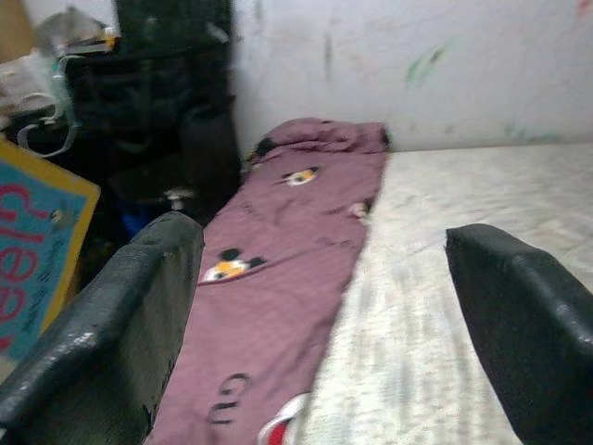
Tell me how far into the scene the blanket @ (279, 269) sits, measured from the camera. Round it. Answer in a sentence.

The camera sees the blanket @ (279, 269) at a depth of 80 cm.

i need the depth for the spot at (150, 225)
Round it. Answer in a sentence.

The spot at (150, 225) appears at a camera distance of 9 cm.

How far does the camera sit from the spot at (168, 217)? Round it. Answer in a sentence.

Looking through the camera, the spot at (168, 217) is about 9 cm away.

What's the length of the vector from the blanket @ (279, 269) to the spot at (168, 217)? Round it. Answer in a sentence.

The estimated distance from the spot at (168, 217) to the blanket @ (279, 269) is 72 cm.

Work out which of the spot at (384, 325) and the spot at (177, 201) is closer to the camera. Answer in a sentence.

Between the spot at (384, 325) and the spot at (177, 201), the one that comes first in depth is the spot at (384, 325).

Distance, the spot at (284, 138) to the spot at (384, 325)? Round it. Answer in a sentence.

Between the spot at (284, 138) and the spot at (384, 325), the distance is 93 cm.

